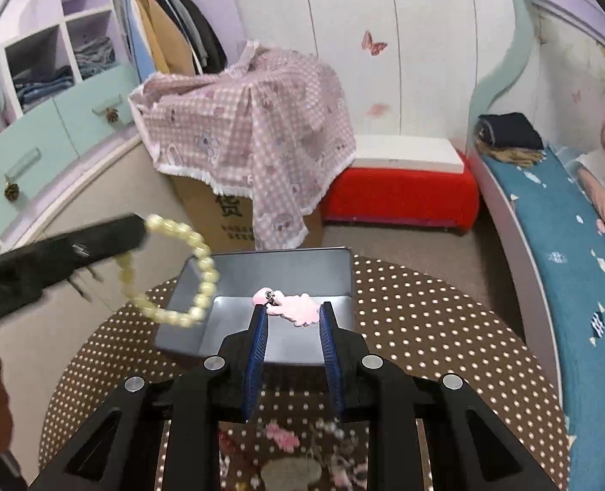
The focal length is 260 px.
Locate the brown polka-dot table with one point. (Use "N/A" if it's out of view.)
column 423, row 334
Give a pixel on a pink charm, and its distance along the optical axis in centimetres. (Use "N/A" if it's out of view.)
column 295, row 306, 12.6 centimetres
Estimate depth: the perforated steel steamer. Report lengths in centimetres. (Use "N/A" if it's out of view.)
N/A
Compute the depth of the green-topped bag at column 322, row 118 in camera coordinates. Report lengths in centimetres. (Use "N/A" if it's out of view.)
N/A
Check whether the camera can see an open grey box.
yep
